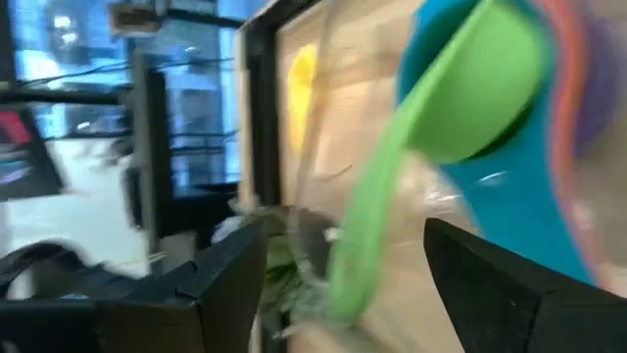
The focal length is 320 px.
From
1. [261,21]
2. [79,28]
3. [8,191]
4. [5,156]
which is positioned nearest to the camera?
[261,21]

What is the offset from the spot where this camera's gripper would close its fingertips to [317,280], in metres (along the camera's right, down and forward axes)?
(-0.012, 0.074, 0.177)

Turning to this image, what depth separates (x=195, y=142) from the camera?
3051 mm

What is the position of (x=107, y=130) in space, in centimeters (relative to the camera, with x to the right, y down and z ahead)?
(-160.8, -35.5, 239.1)

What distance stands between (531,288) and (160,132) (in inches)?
30.93

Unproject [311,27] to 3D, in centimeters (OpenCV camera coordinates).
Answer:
(-1.0, -16.5, 34.9)

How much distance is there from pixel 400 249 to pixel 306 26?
26.1cm

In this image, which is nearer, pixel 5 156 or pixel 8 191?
pixel 5 156

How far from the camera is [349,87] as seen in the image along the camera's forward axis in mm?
303

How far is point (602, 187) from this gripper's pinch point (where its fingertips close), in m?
0.13

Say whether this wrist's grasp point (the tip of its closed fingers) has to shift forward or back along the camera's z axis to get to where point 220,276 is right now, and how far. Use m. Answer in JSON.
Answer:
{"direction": "back", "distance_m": 0.042}

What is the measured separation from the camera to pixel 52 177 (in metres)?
0.87

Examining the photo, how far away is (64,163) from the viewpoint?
2.28 m

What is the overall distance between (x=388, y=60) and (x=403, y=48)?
17 mm

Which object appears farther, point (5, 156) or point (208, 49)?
point (208, 49)

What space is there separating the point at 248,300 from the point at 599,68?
0.18 meters

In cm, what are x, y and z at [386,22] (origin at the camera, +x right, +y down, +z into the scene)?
(5.4, -12.6, 25.7)

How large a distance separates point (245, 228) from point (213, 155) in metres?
3.19

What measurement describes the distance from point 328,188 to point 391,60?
0.489ft

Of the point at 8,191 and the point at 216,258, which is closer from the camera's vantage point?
the point at 216,258

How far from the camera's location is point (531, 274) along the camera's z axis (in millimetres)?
68

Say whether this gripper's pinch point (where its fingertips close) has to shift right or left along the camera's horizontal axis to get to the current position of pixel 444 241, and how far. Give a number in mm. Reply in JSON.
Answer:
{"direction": "right", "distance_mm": 25}

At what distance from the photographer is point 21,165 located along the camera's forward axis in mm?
768

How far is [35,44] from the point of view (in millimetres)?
2555

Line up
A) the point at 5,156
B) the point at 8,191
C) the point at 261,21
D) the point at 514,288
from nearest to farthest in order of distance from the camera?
the point at 514,288, the point at 261,21, the point at 5,156, the point at 8,191

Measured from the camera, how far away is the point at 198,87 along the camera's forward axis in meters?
3.04

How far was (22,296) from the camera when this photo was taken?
454 millimetres
